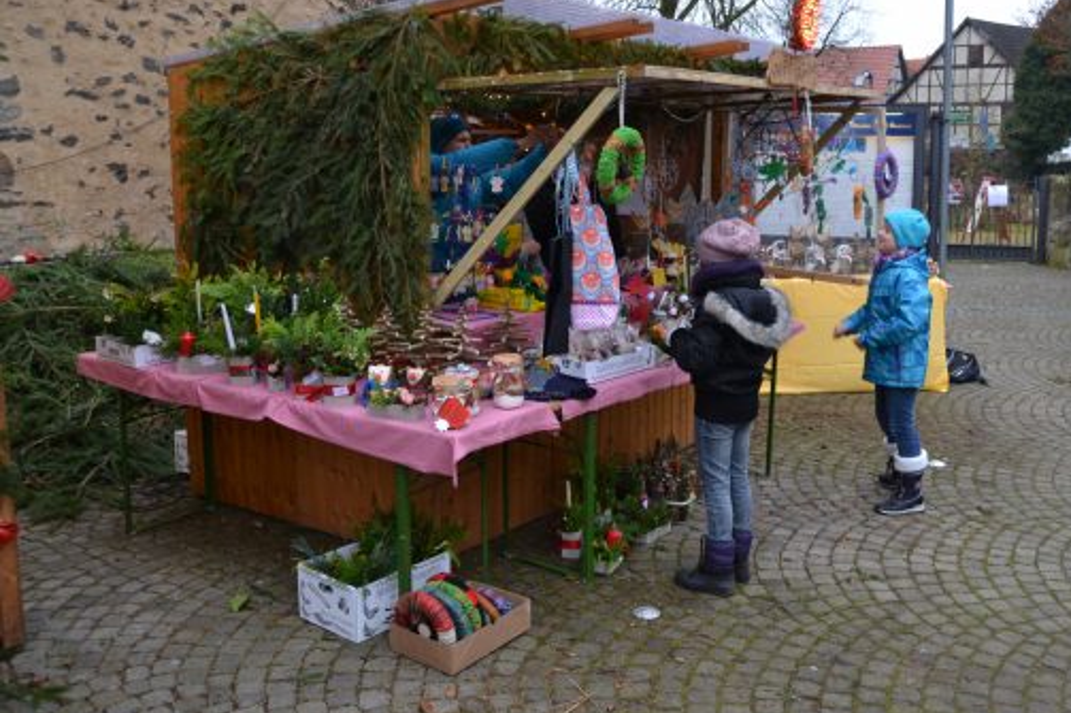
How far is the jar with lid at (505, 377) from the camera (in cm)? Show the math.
Opposite edges: (507, 352), (508, 408)
Real size ~ 21.9 cm
Apparent size = sqrt((508 - 507)**2 + (408 - 352)**2) = 56 px
Focal length ~ 990 px
Distance from the camera = focal length * real size / apparent size = 990 * 21.9 / 56 = 387.2 cm
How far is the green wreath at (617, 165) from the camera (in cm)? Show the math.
Opposite edges: (629, 126), (610, 204)
Real size ~ 34.8 cm
Apparent size = sqrt((629 - 610)**2 + (204 - 126)**2) = 80 px
Distance from the camera = focal length * real size / apparent size = 990 * 34.8 / 80 = 430.6 cm
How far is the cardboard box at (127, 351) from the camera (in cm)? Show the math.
Opposite edges: (94, 344), (161, 360)
Real size ~ 31.9 cm
Apparent size = sqrt((161 - 94)**2 + (360 - 344)**2) = 69 px
Distance from the camera = focal length * real size / apparent size = 990 * 31.9 / 69 = 457.7 cm
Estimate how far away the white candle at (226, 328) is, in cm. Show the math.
Opposite edges: (222, 302), (233, 353)
Real size ~ 22.6 cm
Apparent size = sqrt((233 - 222)**2 + (353 - 302)**2) = 52 px
Distance from the camera = focal length * real size / apparent size = 990 * 22.6 / 52 = 430.3 cm
